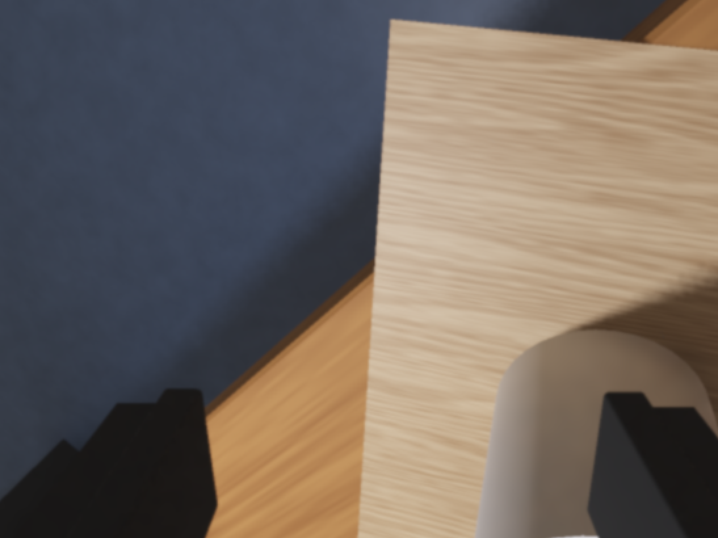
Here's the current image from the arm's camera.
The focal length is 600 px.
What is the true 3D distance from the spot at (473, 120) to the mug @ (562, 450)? ~99 mm
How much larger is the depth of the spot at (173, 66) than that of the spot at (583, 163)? ~954 mm
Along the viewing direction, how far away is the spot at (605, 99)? ~168 mm
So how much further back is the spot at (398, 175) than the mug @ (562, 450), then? ~39 mm
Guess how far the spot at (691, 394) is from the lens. ~181 mm
